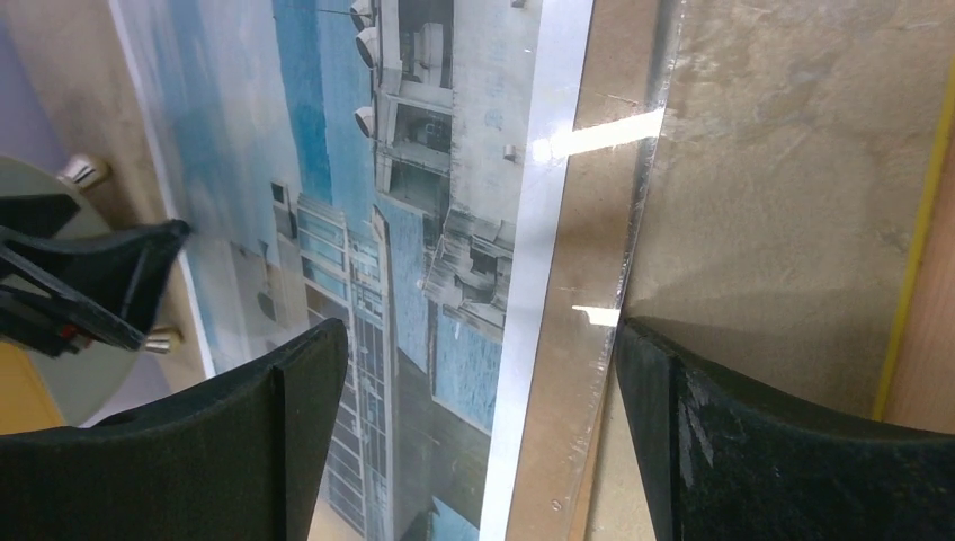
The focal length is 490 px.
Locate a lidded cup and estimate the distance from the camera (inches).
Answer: Can't see any lidded cup.
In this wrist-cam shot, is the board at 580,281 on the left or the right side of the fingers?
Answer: right
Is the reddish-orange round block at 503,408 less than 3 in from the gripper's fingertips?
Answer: Reddish-orange round block not visible.
